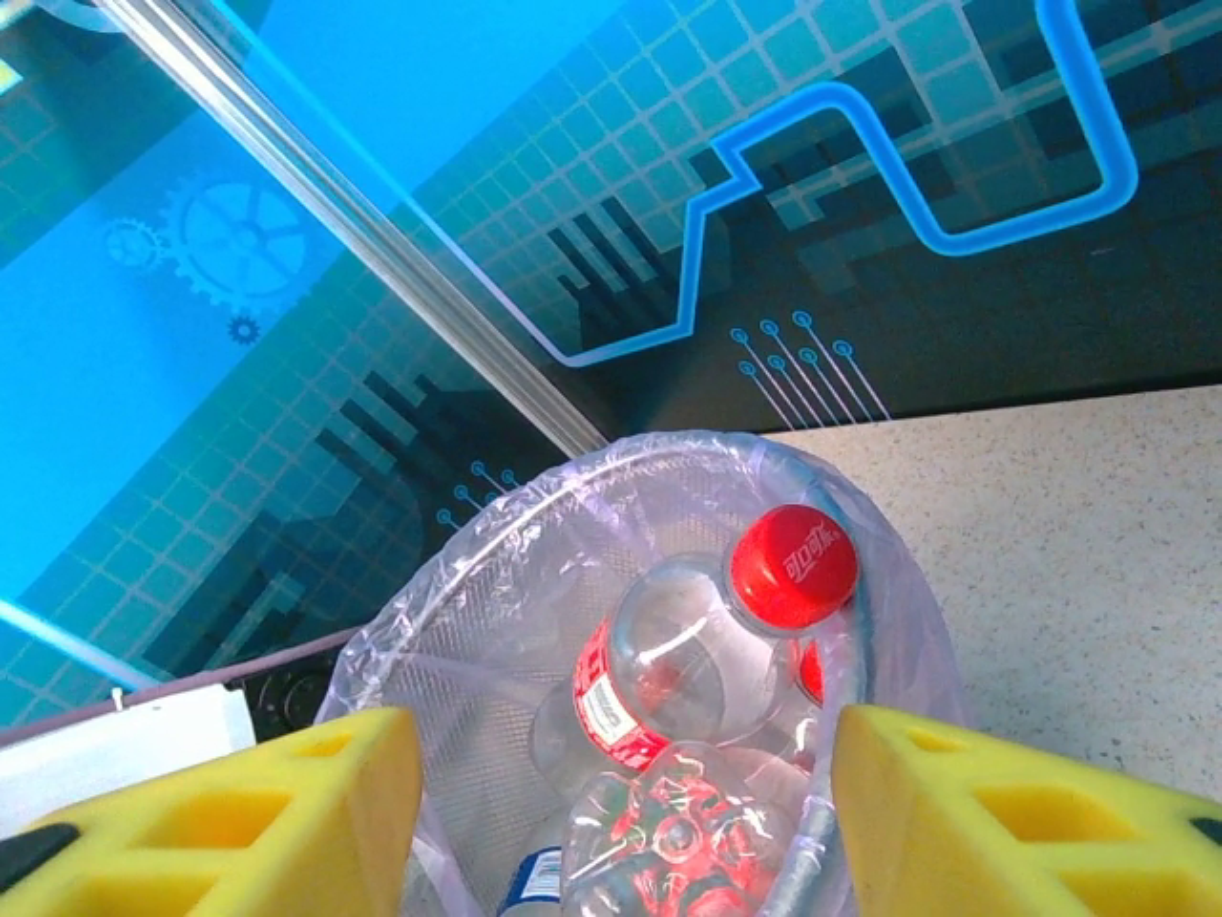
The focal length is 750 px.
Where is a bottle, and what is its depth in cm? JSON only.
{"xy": [694, 660], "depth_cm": 22.9}
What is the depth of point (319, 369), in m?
0.808
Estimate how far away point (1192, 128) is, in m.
0.384
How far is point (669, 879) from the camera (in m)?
0.174
